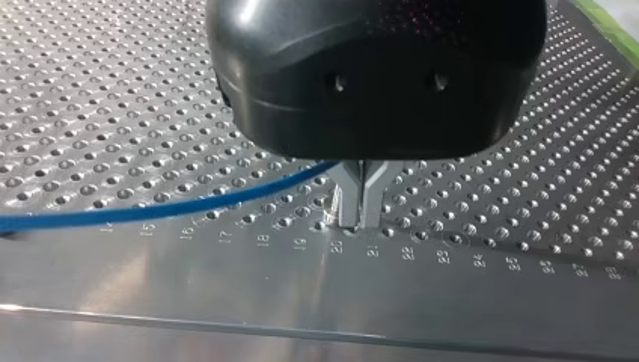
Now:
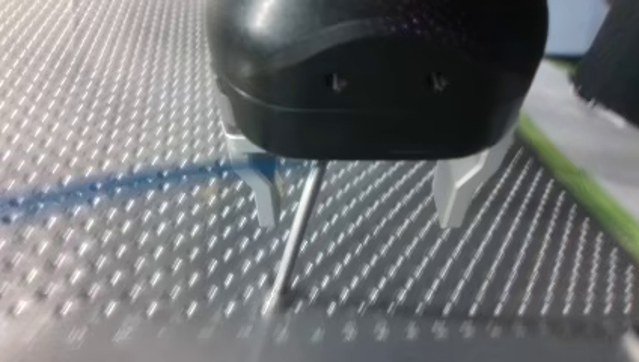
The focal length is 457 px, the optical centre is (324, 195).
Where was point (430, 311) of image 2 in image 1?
[505, 244]
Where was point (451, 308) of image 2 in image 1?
[530, 243]
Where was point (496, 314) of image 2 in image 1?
[585, 257]
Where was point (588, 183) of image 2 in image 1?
out of view
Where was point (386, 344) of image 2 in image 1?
[446, 271]
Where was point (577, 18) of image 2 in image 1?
out of view
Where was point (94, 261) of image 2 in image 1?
[171, 175]
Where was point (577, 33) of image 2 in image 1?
out of view
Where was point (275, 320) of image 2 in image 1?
[330, 238]
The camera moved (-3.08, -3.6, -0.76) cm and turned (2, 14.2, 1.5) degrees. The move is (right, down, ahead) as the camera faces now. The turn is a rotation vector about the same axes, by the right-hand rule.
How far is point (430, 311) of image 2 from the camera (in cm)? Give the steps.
Same point in image 1: (505, 244)
Lens distortion: small
With the camera's turn undone = (505, 244) rotated by (-2, -14.2, -1.5) degrees = (385, 254)
Shift in y = 254 - 311 = -57 px
Pixels from centre = 254 - 195 = 59 px
Depth = (focal length * move down - pixels from centre * move ahead) / shift = (457 * (-3.6) - 59 * (-0.76)) / (-57) = (-1645.2 - (-44.84)) / (-57) = -1600.36 / (-57) = 28.1 cm
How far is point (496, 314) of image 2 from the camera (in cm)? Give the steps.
Same point in image 1: (585, 257)
Lens distortion: small
With the camera's turn undone = (585, 257) rotated by (-2, -14.2, -1.5) degrees = (453, 262)
Shift in y = 262 - 314 = -52 px
Pixels from centre = 262 - 195 = 67 px
Depth = (focal length * move down - pixels from centre * move ahead) / shift = (457 * (-3.6) - 67 * (-0.76)) / (-52) = (-1645.2 - (-50.92)) / (-52) = -1594.28 / (-52) = 30.7 cm
